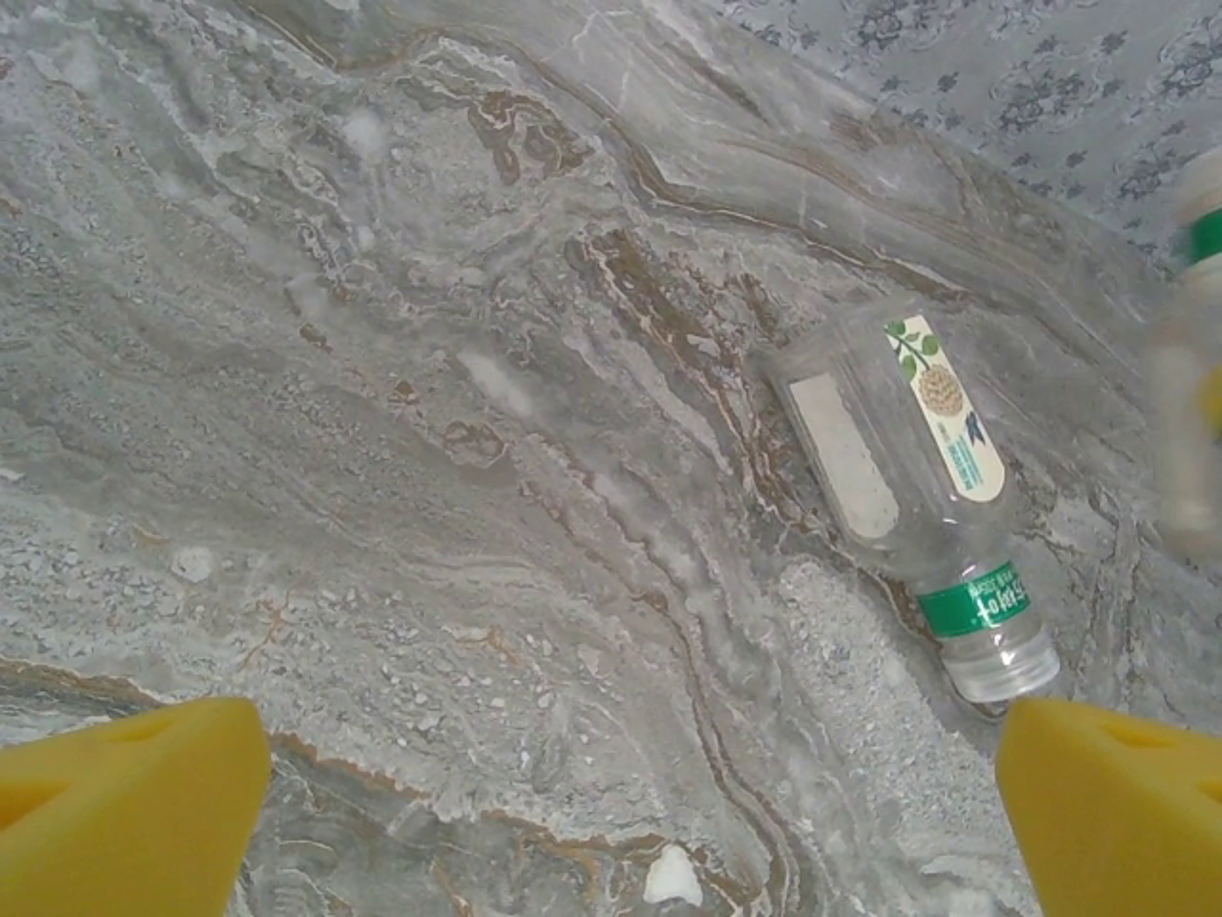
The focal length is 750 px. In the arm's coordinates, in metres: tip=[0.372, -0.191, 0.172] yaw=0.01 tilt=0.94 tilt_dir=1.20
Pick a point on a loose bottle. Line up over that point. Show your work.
Loose bottle: at (917, 497)
Going straight down, the gripper lands at: (395, 762)
Offset right in the picture ≈ 0.169 m
Offset up in the picture ≈ 0.092 m
Picture right, in the arm's axes = (cos(yaw), sin(yaw)) = (cos(0.01), sin(0.01)) = (1.000, 0.010)
Picture up, in the arm's axes = (-sin(yaw), cos(yaw)) = (-0.010, 1.000)
Move = offset right × picture right + offset up × picture up = 0.169 × (1.000, 0.010) + 0.092 × (-0.010, 1.000) = (0.168, 0.094) m
Goal = tip + move = (0.372, -0.191) + (0.168, 0.094) = (0.540, -0.097) m
Length of the move = √(0.168² + 0.094²) = 0.193 m
Lined up before the move (within 0.02 m)? 0.193 ≥ 0.02, so no
